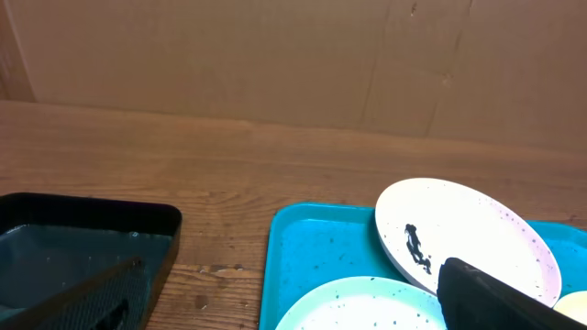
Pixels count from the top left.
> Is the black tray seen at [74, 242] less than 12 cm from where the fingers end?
no
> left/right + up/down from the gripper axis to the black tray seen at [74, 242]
21.9 cm left / 12.7 cm down
